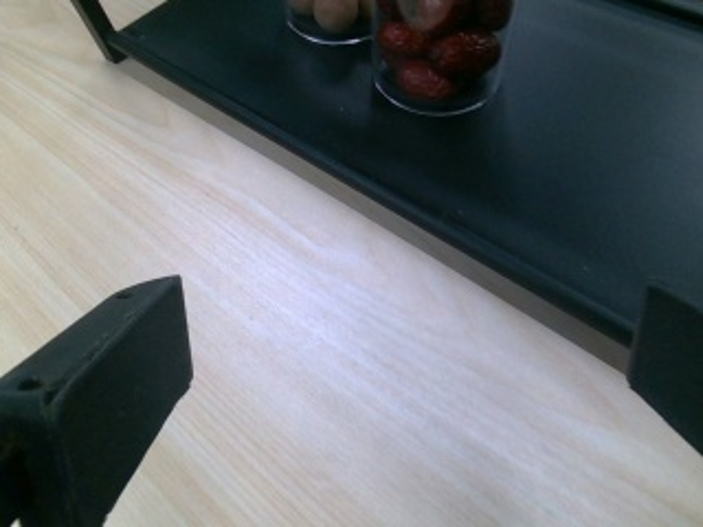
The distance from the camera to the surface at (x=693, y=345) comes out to 7.7 centimetres.
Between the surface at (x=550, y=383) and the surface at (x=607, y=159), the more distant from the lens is the surface at (x=607, y=159).
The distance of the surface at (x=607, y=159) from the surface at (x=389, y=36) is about 11.1 centimetres.
